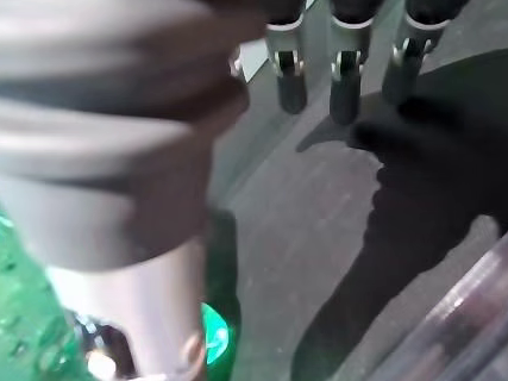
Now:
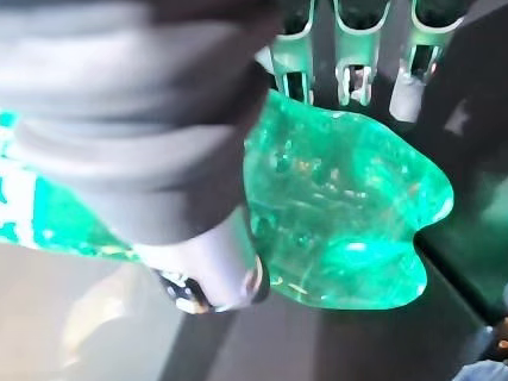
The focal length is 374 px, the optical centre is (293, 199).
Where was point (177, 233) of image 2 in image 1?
on the gripper
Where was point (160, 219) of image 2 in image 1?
on the gripper
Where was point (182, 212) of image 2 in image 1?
on the gripper
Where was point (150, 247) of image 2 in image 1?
on the gripper
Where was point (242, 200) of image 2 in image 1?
on the gripper
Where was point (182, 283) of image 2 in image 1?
on the gripper
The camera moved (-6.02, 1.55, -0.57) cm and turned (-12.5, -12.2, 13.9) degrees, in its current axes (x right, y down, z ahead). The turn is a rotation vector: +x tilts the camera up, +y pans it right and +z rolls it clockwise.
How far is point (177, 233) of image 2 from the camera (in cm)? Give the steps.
In image 1: it moves with the camera, so can't triangulate
Estimated depth ≈ 6.9 cm
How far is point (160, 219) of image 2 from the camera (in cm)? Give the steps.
In image 1: it moves with the camera, so can't triangulate
Estimated depth ≈ 6.5 cm
